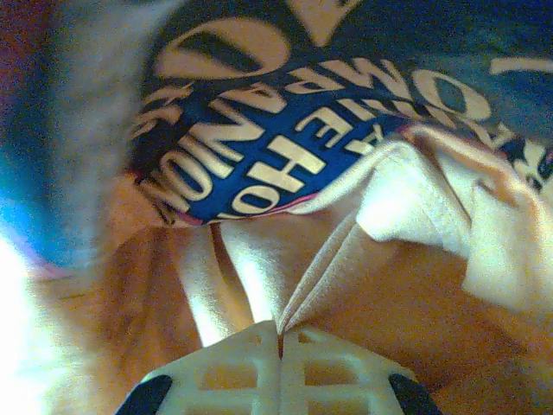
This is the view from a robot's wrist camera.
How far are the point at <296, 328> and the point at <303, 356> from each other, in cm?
I'd say 1.4 centimeters.
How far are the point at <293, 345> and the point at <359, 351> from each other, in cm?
I'd say 1.4 centimeters.
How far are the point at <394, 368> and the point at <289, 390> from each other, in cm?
I'd say 2.2 centimeters.
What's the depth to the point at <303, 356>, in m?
I'd say 0.071 meters.
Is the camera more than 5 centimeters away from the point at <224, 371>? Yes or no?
yes
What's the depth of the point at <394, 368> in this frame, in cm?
Approximately 6.6 centimeters.
